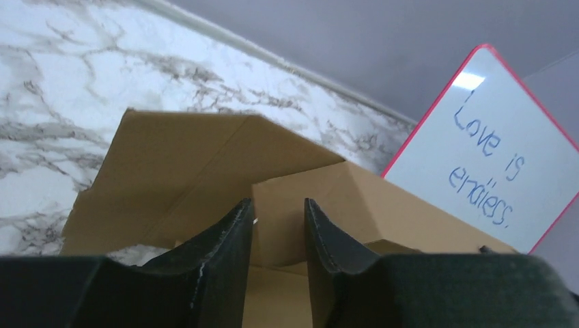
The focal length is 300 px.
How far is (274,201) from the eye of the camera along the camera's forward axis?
0.535 ft

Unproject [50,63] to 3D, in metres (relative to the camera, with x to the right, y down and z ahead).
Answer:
(-0.220, -0.095, 0.266)

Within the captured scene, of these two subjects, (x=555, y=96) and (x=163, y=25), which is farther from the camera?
(x=555, y=96)

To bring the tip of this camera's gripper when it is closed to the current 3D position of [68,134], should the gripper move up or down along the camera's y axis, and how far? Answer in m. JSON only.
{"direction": "up", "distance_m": 0.047}

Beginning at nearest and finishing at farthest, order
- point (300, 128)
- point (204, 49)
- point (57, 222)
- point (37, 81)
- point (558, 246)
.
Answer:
point (57, 222)
point (37, 81)
point (204, 49)
point (300, 128)
point (558, 246)

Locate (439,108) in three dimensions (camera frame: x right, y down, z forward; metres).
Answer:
(0.247, -0.098, 0.494)

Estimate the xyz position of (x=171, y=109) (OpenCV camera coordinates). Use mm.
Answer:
(-134, -64, 328)

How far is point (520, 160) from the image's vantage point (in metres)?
0.561

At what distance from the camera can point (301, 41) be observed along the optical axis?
20.03 inches

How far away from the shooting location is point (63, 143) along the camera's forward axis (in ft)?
0.810

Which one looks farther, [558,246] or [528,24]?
[558,246]

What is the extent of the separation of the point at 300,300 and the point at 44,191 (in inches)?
10.20

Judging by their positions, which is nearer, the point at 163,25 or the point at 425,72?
the point at 163,25

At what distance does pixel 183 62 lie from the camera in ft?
1.207

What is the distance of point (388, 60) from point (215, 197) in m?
0.524

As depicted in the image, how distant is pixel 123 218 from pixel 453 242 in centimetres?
21.7

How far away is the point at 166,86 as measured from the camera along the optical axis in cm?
33.7

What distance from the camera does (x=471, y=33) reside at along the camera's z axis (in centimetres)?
55.2

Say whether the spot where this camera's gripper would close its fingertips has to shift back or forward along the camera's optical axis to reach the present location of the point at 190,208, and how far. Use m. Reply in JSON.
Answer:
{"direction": "forward", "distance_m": 0.046}

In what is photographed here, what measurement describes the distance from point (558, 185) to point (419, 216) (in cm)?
62.4

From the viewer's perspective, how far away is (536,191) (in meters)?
0.591

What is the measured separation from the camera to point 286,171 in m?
0.169

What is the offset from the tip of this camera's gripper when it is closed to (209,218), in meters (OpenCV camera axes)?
(-0.053, 0.018, 0.063)

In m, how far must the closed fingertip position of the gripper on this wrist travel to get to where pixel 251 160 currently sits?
0.028

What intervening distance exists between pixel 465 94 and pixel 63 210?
0.566 meters

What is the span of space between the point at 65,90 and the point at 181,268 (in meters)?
0.283

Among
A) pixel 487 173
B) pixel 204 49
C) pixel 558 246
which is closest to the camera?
pixel 204 49
